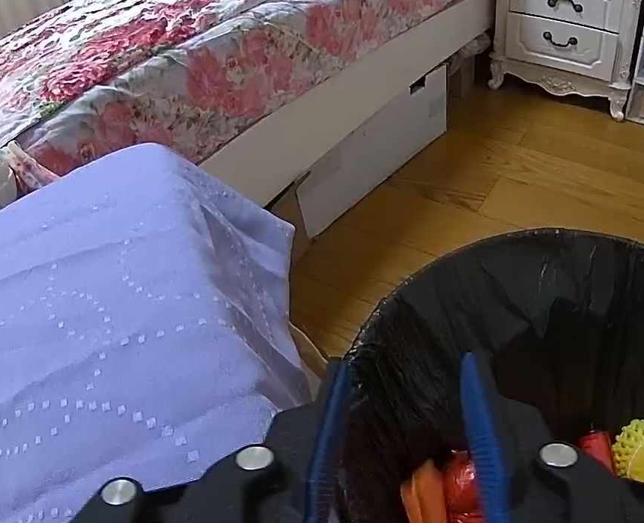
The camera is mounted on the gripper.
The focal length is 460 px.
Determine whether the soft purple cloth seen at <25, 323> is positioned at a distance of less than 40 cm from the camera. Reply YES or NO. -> YES
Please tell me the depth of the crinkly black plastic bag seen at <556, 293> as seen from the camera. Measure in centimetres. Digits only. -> 27.7
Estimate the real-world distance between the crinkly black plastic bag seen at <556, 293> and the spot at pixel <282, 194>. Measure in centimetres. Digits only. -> 71.8
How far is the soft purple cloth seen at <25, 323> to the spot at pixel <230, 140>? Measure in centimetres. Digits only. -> 59.4
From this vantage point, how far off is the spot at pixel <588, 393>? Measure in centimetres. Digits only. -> 28.6
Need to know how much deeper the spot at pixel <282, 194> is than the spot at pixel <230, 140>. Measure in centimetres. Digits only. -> 18.8
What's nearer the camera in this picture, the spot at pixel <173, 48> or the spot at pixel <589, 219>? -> spot at pixel <173, 48>
